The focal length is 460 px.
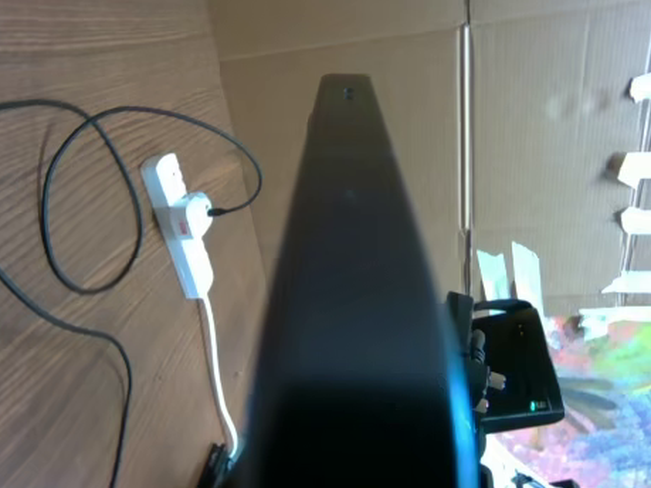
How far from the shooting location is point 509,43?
790 millimetres

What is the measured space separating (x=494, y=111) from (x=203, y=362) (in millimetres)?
660

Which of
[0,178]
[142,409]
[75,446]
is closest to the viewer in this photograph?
[0,178]

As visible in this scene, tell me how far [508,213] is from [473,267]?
136 mm

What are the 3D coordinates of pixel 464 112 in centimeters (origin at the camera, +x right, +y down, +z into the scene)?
(25.2, -23.9, 84.5)

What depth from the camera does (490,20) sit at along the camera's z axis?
30.64 inches

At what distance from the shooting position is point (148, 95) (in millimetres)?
590

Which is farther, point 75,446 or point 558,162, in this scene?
point 558,162

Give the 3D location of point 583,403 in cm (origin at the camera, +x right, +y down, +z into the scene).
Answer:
(61.8, 38.2, 111.5)

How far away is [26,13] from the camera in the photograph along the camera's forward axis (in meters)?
0.393

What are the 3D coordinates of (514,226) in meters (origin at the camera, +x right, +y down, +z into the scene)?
(0.377, -0.036, 0.932)

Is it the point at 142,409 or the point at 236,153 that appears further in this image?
the point at 236,153

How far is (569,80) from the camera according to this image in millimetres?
804

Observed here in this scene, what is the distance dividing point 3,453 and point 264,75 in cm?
71.2

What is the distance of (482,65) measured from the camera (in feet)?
2.655

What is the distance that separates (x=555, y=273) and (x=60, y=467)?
0.922 m

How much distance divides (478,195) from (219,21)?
58.6cm

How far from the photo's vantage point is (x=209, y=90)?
0.792 m

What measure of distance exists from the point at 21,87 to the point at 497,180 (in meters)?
0.780

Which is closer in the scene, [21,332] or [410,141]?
[21,332]

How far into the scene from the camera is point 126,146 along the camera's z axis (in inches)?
21.03

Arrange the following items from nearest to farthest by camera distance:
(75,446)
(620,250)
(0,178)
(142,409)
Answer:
(0,178), (75,446), (142,409), (620,250)

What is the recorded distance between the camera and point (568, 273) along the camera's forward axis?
3.165 feet
